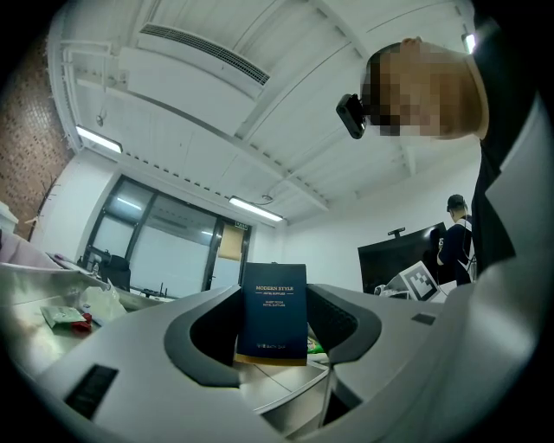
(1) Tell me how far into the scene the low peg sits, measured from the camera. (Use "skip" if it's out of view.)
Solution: skip
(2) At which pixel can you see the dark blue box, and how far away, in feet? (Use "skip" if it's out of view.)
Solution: (273, 311), 0.3 feet
